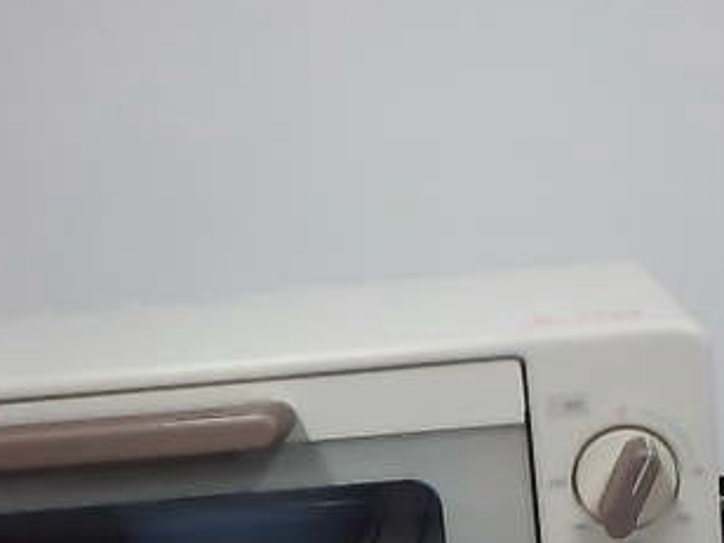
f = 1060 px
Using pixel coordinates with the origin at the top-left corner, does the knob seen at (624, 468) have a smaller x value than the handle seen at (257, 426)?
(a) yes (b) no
(b)
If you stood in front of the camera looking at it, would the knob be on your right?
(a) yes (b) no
(b)
